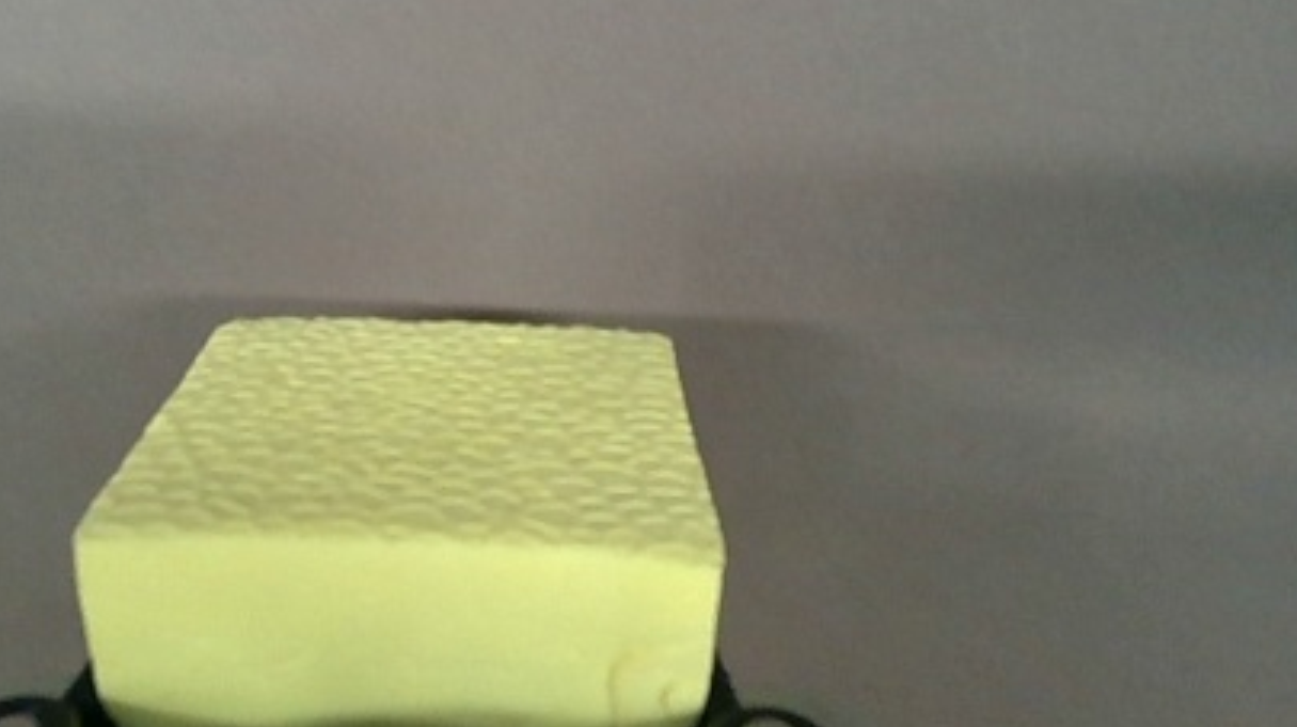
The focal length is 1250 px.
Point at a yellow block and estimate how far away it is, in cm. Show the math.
Pixel: (398, 562)
Edges: (88, 632), (712, 632)
Apparent size = 712 - 88 = 624 px
Physical size ≈ 5.8 cm
Distance = focal length * physical size / apparent size = 1250 * 5.8 / 624 = 11.6 cm
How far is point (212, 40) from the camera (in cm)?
19.8
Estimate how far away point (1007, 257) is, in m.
0.200
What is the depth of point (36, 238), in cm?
20.5
